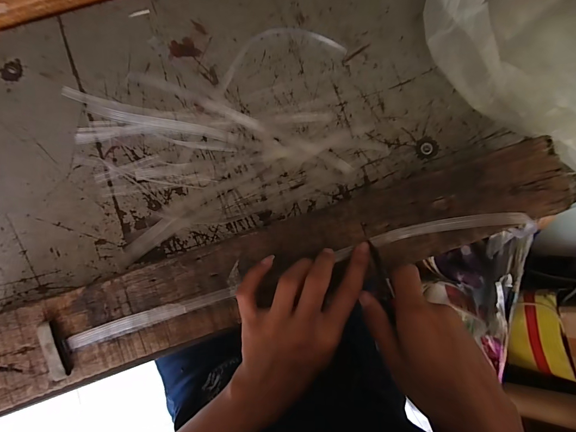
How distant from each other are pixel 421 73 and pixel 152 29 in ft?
0.91

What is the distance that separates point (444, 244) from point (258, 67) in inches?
9.55

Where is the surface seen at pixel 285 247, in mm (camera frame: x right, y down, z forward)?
(-3, 26, 260)

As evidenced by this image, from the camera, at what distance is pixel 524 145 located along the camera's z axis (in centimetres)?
27.9

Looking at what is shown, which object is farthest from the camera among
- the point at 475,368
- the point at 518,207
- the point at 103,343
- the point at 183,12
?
the point at 183,12

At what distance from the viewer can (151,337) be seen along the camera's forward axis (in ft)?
0.81

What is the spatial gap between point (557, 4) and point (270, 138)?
260 millimetres

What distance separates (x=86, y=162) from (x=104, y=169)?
1.8 cm

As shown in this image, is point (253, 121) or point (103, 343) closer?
point (103, 343)

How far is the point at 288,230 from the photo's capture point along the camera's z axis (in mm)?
261

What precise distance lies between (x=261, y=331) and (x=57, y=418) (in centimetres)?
133.8

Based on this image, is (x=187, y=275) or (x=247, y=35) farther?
(x=247, y=35)

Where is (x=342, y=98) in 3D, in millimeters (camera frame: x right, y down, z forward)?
(55, -119, 322)

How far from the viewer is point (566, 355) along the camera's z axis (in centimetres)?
81.5

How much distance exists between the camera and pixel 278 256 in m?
0.26

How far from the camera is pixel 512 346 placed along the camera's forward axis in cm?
99.5

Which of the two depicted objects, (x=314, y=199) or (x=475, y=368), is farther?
(x=314, y=199)

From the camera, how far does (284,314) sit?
229 mm

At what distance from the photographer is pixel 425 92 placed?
0.33 meters

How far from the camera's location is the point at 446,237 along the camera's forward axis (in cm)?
27.4

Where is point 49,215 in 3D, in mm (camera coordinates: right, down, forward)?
(-227, 0, 293)

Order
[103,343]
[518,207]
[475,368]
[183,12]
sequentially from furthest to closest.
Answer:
[183,12] > [518,207] > [103,343] > [475,368]

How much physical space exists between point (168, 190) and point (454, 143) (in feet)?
0.95
